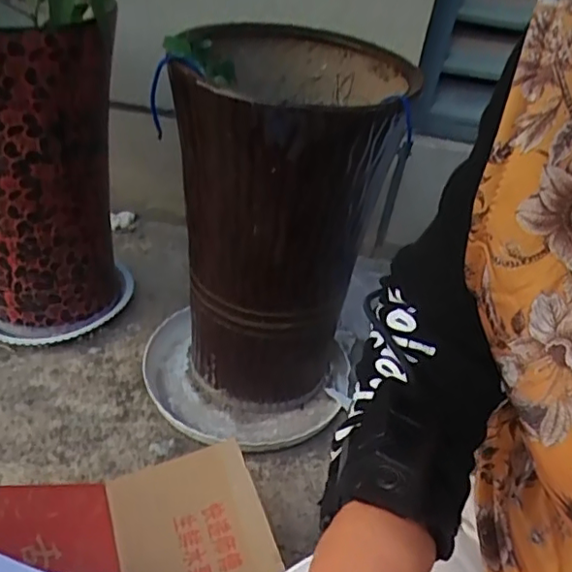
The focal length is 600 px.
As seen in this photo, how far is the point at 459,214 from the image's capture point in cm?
36.2

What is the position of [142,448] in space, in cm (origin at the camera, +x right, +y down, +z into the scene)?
(-20.4, 23.0, 85.1)

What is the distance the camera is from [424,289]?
1.196 feet

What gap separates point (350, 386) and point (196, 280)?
333 millimetres

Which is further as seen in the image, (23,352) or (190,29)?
(23,352)

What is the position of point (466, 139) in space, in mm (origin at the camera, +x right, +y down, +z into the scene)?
(368, -299, 1223)

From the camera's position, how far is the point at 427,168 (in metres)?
1.210

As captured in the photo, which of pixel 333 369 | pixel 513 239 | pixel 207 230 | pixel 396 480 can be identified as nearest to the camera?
pixel 513 239

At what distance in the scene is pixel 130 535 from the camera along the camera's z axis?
66.7 cm

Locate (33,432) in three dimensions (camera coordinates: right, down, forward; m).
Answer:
(-0.359, 0.209, 0.854)

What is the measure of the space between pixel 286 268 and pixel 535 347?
54.1 cm

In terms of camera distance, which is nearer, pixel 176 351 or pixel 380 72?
pixel 380 72

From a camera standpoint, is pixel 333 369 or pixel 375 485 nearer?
pixel 375 485

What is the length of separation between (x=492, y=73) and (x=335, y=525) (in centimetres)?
115.9

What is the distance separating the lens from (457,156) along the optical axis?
1228 millimetres

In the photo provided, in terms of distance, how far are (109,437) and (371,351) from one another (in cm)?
60.5

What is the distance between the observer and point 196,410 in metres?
0.917

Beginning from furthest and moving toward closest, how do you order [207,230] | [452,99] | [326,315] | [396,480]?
[452,99], [326,315], [207,230], [396,480]

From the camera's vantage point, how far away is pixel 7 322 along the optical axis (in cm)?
98.6

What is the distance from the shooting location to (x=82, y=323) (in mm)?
1012

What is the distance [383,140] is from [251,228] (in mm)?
191

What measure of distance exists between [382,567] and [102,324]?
84.9 cm

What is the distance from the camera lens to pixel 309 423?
92.2 centimetres
